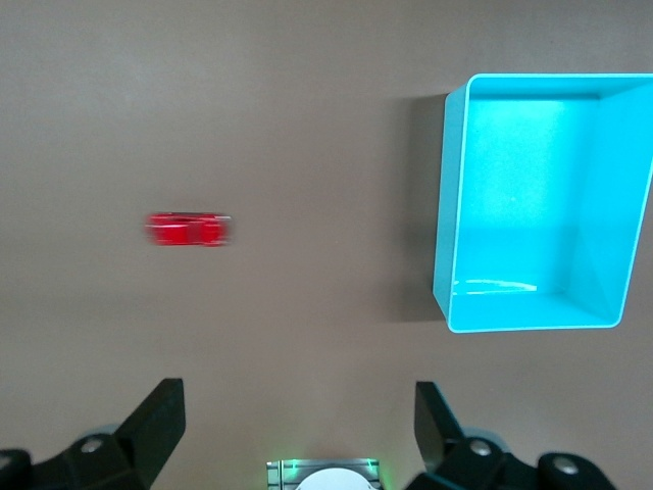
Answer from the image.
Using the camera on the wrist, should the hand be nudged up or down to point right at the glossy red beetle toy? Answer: Up.
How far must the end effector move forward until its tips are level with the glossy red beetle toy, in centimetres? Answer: 38.3 cm.
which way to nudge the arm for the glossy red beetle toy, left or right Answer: Left.
